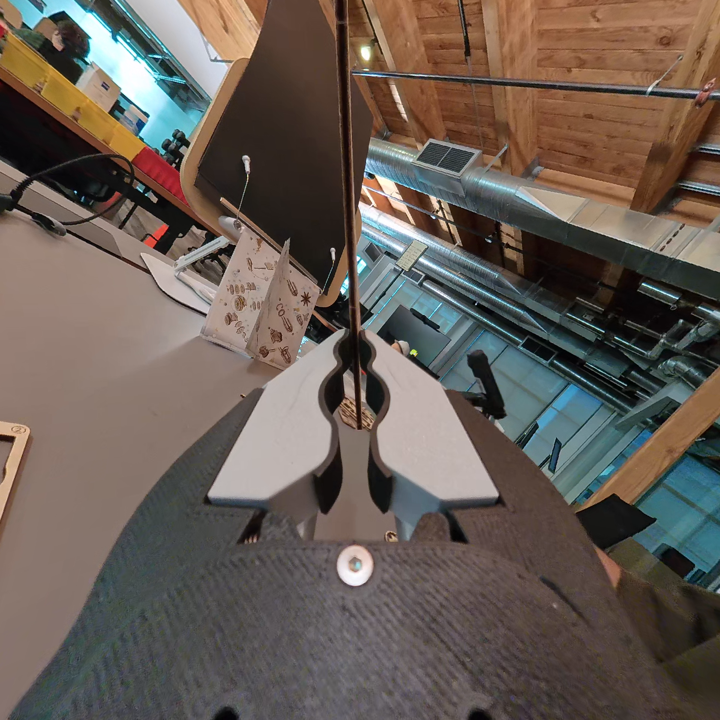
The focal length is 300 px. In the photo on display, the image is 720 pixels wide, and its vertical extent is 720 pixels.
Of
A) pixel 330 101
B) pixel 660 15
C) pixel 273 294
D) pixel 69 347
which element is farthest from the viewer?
pixel 660 15

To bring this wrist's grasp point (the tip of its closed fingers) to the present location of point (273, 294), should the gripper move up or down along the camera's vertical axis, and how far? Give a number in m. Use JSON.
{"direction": "up", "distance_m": 0.085}

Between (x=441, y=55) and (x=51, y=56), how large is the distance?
3178 millimetres

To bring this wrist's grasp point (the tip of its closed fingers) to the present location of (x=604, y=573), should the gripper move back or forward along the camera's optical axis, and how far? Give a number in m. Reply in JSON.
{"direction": "back", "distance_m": 0.100}

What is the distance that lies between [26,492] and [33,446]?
2.7 centimetres

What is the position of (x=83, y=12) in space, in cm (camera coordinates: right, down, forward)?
(-378.0, -476.0, 413.4)

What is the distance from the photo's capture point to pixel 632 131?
95.70 inches

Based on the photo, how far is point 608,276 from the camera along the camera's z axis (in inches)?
144.08

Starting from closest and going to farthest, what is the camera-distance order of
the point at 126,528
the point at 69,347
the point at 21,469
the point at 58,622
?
the point at 126,528 → the point at 58,622 → the point at 21,469 → the point at 69,347

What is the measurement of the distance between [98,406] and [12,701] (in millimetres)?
140

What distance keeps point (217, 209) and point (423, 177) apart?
11.997ft

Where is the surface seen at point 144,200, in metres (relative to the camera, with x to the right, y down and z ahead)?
(-1.075, -0.795, 1.505)

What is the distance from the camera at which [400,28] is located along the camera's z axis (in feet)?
9.356

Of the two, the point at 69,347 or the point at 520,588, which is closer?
the point at 520,588

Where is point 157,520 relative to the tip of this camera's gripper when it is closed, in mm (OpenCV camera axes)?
(-40, 46, -92)

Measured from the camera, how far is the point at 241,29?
4.168 m

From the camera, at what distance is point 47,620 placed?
10.2cm

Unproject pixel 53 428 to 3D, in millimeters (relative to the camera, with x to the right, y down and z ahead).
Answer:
(-161, 36, 159)

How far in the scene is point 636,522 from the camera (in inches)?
65.48

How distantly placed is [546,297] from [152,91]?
7082 mm

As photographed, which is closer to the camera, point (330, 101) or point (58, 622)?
point (58, 622)

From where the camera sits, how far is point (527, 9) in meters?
2.159

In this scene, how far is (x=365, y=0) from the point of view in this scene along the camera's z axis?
2671mm

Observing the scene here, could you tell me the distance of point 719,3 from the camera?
1.410 meters

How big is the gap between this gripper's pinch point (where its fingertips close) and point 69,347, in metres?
0.216

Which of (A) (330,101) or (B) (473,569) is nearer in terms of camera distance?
(B) (473,569)

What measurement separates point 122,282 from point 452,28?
3.920 m
